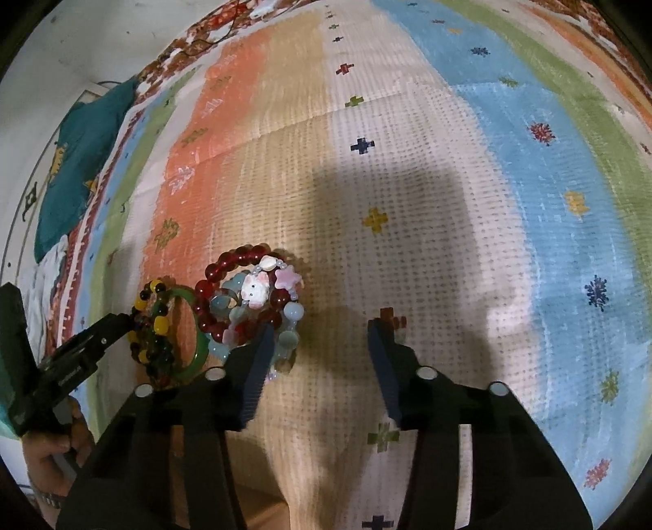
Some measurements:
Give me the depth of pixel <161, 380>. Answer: 15.7 centimeters
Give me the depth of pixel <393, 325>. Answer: 11.9 centimeters
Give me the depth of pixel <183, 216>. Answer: 20.4 centimeters
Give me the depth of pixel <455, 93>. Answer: 14.0 centimeters
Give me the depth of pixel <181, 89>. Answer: 35.5 centimeters
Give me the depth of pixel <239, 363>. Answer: 8.3 centimeters
